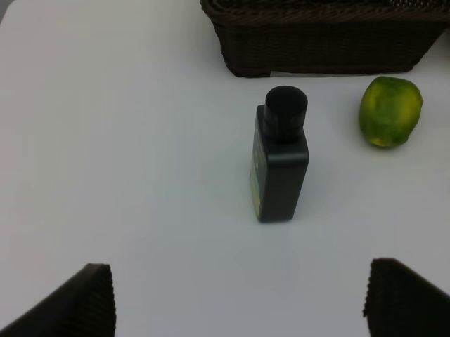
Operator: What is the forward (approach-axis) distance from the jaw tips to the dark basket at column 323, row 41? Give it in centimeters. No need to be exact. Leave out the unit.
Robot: 40
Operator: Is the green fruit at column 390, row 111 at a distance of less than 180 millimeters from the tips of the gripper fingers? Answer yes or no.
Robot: no
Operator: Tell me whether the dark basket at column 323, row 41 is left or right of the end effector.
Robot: right
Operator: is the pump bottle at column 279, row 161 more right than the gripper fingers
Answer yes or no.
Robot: yes
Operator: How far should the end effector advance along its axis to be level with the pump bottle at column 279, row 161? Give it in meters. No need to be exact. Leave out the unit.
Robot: 0.21
